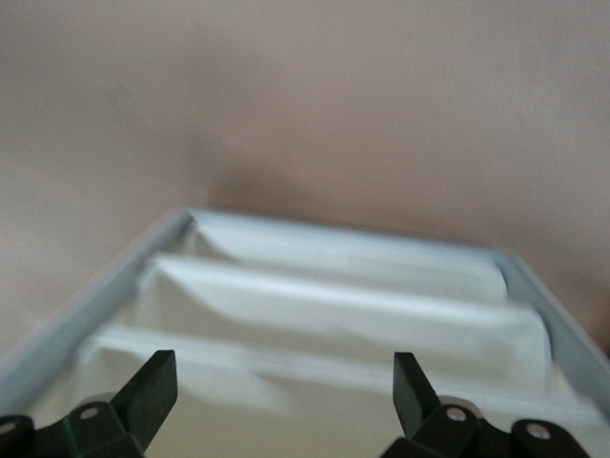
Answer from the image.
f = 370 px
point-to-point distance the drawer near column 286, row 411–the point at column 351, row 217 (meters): 0.169
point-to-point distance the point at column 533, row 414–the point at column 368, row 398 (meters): 0.077
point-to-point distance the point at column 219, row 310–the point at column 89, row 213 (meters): 0.191
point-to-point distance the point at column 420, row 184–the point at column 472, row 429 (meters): 0.217
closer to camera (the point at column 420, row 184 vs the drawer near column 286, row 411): drawer near column 286, row 411
